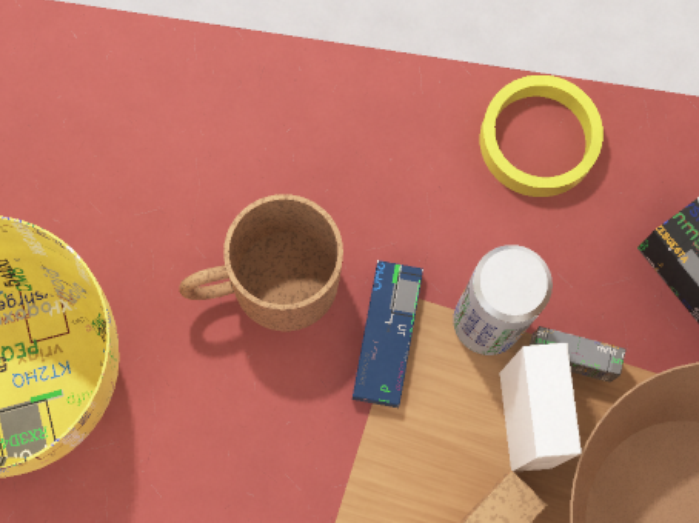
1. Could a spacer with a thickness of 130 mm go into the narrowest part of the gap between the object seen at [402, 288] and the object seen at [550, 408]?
No.
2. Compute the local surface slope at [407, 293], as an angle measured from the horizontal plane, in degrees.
0
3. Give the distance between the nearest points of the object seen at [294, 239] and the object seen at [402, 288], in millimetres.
26
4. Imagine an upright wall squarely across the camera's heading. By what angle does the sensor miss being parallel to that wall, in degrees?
76
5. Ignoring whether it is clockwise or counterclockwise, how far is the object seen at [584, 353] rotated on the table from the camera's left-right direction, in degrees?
15
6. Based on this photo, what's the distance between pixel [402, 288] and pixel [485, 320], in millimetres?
113
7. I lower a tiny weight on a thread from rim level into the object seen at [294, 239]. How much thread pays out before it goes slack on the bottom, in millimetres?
81
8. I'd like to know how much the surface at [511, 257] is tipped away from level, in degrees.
2
